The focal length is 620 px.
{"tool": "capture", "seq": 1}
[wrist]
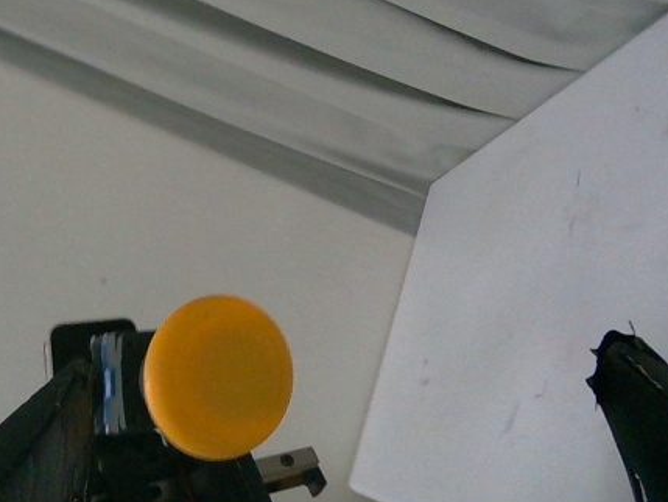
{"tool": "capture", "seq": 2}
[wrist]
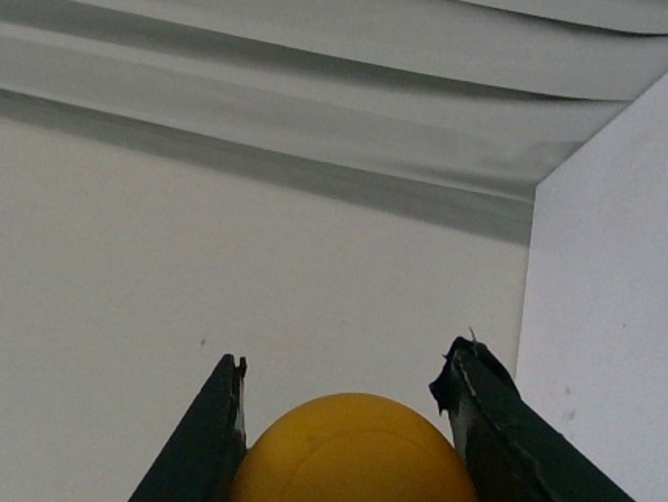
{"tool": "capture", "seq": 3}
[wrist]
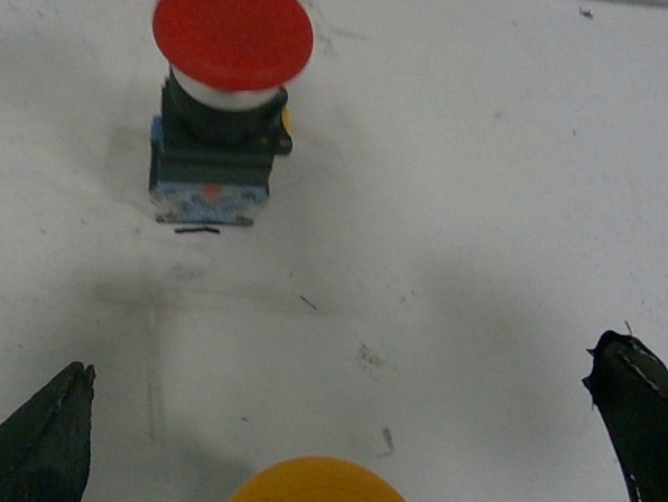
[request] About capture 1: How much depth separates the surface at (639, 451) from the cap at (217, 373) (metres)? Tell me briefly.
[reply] 0.047 m behind.
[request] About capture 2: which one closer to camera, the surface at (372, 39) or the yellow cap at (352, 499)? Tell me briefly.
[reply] Going with the yellow cap at (352, 499).
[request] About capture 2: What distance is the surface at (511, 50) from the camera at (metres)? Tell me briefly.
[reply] I'd estimate 0.591 m.
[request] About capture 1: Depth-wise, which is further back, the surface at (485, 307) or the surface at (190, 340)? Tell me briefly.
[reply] The surface at (485, 307), by depth.
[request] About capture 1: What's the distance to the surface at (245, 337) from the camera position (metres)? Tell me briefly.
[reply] 0.148 m.
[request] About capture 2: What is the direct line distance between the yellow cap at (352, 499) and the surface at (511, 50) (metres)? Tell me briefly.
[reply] 0.578 m
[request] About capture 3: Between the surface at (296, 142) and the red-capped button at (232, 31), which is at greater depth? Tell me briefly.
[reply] The farther one is the surface at (296, 142).
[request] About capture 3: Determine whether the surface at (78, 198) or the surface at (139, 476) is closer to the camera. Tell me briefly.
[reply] Going with the surface at (139, 476).
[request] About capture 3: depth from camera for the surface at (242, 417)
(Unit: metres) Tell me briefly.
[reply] The surface at (242, 417) sits about 0.176 m away.
